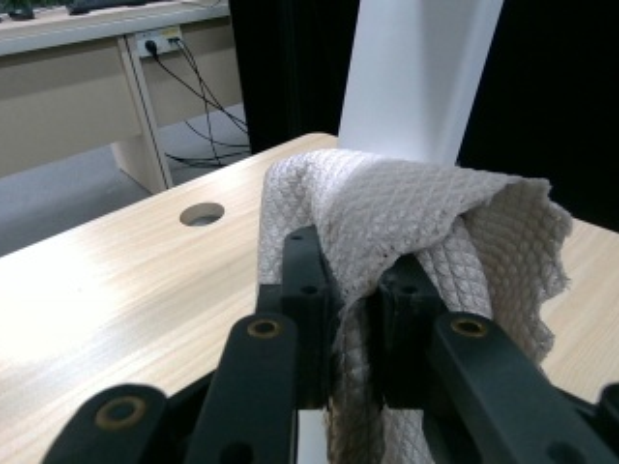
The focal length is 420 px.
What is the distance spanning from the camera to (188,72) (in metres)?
1.623

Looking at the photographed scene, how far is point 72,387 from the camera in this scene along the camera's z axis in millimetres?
286

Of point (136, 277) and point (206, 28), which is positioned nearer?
point (136, 277)

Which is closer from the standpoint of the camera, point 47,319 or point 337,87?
point 47,319

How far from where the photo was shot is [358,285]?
84 mm

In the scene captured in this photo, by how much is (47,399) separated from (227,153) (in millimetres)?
1960

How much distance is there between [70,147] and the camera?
148.0cm

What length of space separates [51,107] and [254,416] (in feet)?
5.369

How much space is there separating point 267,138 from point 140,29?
0.575 meters

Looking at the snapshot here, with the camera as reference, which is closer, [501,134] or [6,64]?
[501,134]

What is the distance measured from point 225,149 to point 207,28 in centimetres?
69.2

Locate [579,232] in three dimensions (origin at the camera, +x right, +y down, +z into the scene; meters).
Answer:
(0.251, 0.001, 0.389)

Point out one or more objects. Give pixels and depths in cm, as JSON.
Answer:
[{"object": "quilted cloth", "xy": [401, 223], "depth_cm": 8.7}]

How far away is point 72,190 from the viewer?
2.018 m

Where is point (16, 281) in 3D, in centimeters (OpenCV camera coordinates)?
(-27.4, 4.6, 38.8)

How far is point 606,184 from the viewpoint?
1.018 m

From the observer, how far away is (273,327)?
0.230 ft

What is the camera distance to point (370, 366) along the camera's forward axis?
81 mm
